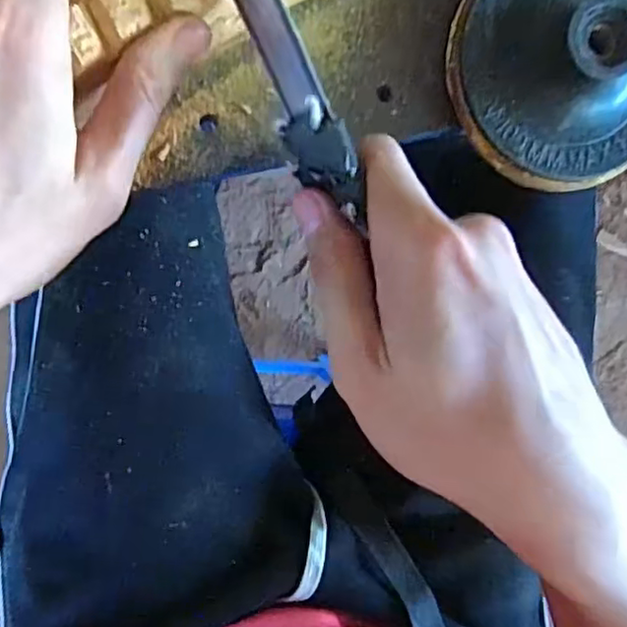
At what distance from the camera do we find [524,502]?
19.9 centimetres

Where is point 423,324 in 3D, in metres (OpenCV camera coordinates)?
(0.032, 0.004, 0.191)

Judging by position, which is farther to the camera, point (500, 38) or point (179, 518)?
point (179, 518)

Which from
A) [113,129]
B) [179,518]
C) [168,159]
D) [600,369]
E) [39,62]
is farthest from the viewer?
[600,369]

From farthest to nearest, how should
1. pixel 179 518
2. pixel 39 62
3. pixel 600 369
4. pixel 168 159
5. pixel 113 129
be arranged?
1. pixel 600 369
2. pixel 179 518
3. pixel 168 159
4. pixel 113 129
5. pixel 39 62

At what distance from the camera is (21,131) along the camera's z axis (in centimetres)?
17.3

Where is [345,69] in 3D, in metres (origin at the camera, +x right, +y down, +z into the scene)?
(0.011, -0.092, 0.256)

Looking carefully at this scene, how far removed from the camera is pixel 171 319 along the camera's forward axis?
1.313 feet

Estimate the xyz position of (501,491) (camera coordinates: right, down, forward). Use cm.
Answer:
(5.9, 5.7, 20.0)

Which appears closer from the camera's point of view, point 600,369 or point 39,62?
point 39,62

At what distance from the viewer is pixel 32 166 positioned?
6.95 inches

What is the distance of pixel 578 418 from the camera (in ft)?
0.655

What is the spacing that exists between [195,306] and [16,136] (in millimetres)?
240

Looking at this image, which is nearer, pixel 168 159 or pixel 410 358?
pixel 410 358

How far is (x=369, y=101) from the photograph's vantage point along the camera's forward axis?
0.259 metres

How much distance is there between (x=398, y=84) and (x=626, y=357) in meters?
0.993

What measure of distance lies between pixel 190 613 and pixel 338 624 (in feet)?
0.316

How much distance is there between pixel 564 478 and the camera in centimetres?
19.2

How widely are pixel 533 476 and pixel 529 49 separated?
6.33 inches

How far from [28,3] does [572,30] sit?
0.586 feet

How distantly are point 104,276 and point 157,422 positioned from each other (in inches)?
3.79

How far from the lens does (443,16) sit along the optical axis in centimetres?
26.2

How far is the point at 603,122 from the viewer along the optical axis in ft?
0.852
